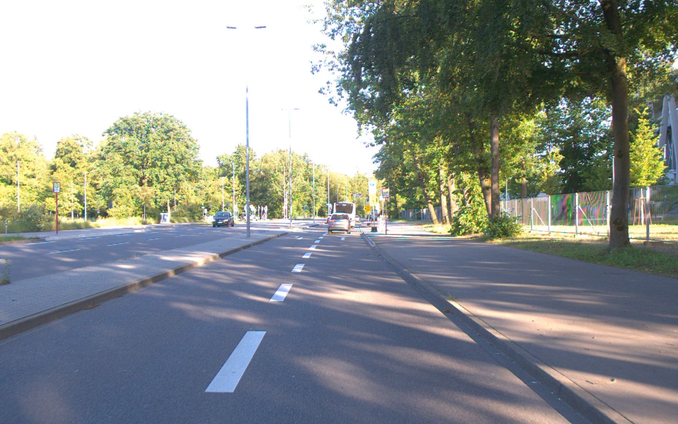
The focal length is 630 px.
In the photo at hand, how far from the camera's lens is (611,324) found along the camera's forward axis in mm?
7934

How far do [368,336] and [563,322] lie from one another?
8.47 feet

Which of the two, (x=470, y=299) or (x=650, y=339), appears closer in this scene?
(x=650, y=339)

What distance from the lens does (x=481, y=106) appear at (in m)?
19.5

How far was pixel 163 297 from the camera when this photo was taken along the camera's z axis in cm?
1148

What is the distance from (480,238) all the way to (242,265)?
14503 millimetres

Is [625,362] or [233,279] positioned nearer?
[625,362]

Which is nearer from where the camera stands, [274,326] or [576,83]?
[274,326]

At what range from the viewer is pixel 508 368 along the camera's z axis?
6.41 meters

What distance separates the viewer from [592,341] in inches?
276

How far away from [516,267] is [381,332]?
27.1 ft

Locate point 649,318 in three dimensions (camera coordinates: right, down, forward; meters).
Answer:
(4.06, 1.32, 8.17)

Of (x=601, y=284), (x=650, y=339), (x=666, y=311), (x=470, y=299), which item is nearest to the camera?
(x=650, y=339)

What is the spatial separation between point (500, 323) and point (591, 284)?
432cm

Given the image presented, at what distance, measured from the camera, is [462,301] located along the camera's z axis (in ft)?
34.9

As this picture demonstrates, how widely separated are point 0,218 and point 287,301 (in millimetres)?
45319

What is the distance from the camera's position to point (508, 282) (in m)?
12.7

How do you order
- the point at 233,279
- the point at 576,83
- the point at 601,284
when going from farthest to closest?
1. the point at 576,83
2. the point at 233,279
3. the point at 601,284

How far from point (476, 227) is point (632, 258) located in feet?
67.6

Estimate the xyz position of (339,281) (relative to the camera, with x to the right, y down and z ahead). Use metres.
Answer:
(0.02, 1.53, 14.45)

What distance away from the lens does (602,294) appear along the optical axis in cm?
1020

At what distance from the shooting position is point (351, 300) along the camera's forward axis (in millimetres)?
11355

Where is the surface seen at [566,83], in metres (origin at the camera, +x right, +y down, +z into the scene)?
(6.33, -3.40, 17.51)
